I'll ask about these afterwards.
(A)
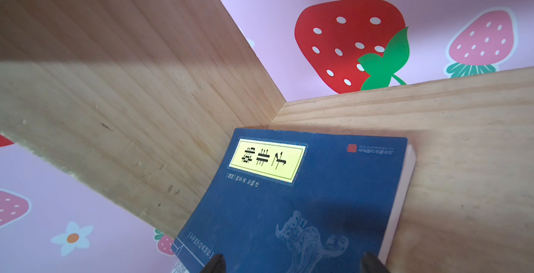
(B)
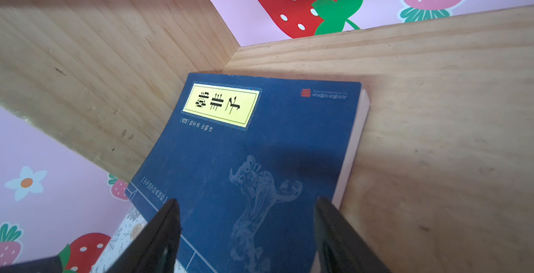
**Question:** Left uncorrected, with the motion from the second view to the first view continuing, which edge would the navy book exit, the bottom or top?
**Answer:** Bottom

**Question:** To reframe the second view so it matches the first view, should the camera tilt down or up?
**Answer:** Up

